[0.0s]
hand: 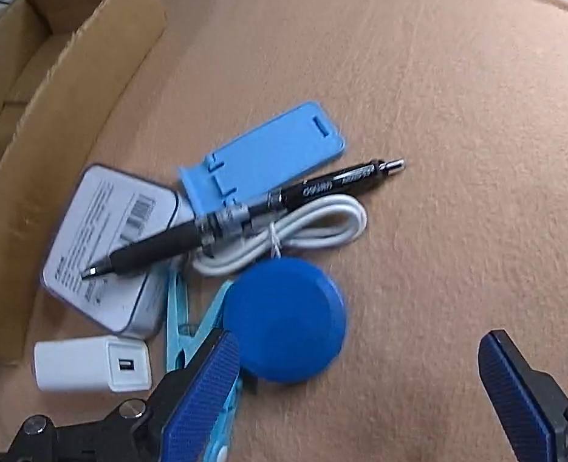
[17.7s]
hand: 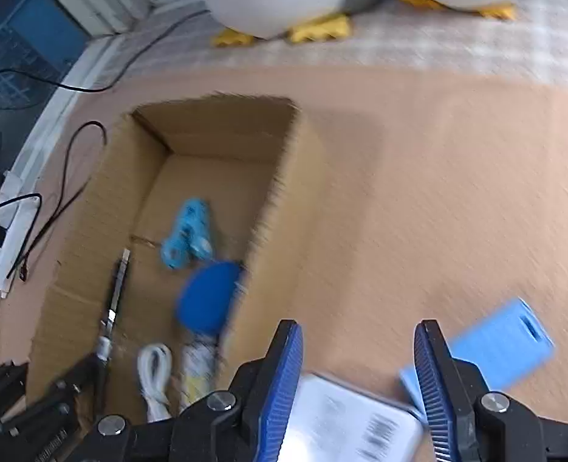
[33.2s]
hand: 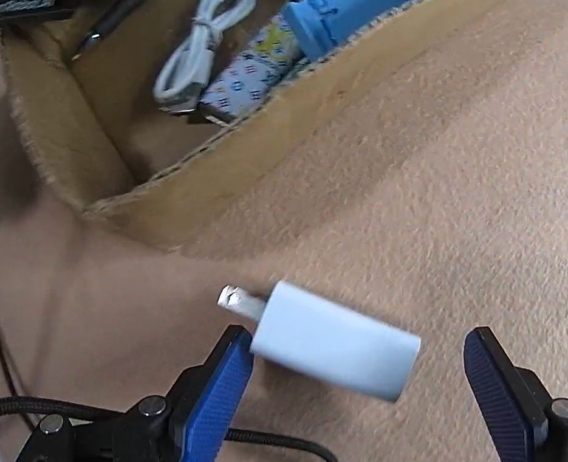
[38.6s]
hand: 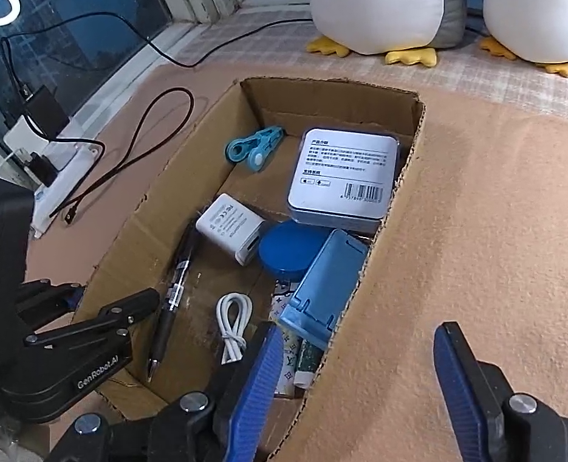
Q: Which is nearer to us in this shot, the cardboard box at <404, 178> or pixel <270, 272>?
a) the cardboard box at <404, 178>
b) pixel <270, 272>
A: a)
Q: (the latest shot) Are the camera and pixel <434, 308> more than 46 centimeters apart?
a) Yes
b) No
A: b)
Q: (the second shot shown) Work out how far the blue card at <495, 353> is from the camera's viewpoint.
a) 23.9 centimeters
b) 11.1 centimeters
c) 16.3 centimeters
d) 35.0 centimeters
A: c)
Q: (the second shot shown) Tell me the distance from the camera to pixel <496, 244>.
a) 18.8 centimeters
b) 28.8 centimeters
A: a)
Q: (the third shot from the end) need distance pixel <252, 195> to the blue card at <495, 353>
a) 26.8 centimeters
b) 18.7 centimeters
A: b)
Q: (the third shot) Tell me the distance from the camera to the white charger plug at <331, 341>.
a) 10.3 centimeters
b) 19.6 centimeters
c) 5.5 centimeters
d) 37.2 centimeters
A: a)
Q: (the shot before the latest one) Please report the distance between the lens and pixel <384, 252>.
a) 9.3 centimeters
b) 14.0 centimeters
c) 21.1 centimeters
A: b)
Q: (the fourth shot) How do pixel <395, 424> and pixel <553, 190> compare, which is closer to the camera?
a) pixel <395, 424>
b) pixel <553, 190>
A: a)
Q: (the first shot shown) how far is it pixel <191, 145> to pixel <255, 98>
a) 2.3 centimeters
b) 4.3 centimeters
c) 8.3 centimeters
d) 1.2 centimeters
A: b)
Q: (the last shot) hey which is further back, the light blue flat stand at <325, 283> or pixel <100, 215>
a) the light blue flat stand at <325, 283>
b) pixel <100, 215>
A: b)
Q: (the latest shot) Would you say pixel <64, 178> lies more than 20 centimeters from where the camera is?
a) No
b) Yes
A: b)
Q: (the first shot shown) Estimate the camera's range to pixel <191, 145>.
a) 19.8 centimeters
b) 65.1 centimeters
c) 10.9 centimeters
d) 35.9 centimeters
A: a)
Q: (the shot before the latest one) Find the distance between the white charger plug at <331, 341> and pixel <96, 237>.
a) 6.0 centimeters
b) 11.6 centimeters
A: b)
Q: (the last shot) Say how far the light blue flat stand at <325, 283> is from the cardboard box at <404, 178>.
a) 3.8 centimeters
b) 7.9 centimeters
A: b)
